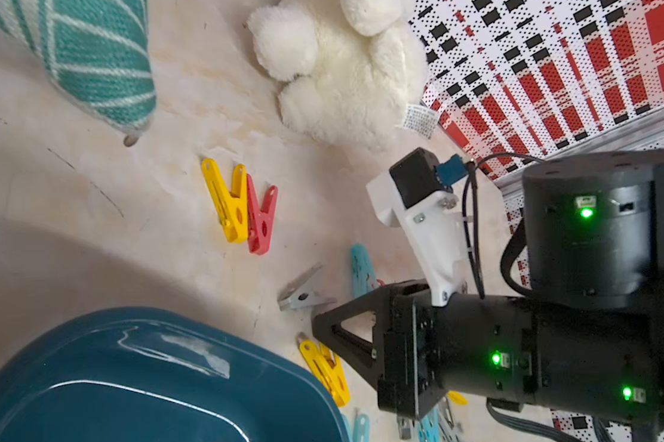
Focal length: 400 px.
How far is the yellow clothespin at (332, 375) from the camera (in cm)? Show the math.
Real size ≈ 5.6 cm
Opposite edges: (305, 340), (350, 398)
Size in pixels = √((350 - 305)² + (398 - 340)²) = 73 px
Depth = focal length × real size / size in pixels = 400 × 5.6 / 73 = 30.7 cm
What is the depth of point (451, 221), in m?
0.256
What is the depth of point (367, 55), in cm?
33.7
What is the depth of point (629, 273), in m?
0.168
